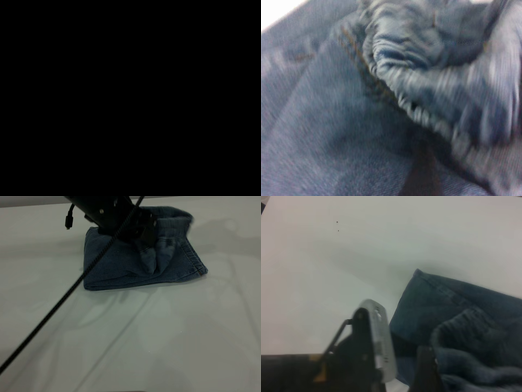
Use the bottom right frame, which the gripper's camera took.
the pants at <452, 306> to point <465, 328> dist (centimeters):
4.4
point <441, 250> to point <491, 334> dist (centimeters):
18.2
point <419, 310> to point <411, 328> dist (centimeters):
3.5
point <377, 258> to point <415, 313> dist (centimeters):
17.0
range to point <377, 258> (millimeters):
553
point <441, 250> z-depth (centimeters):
47.7
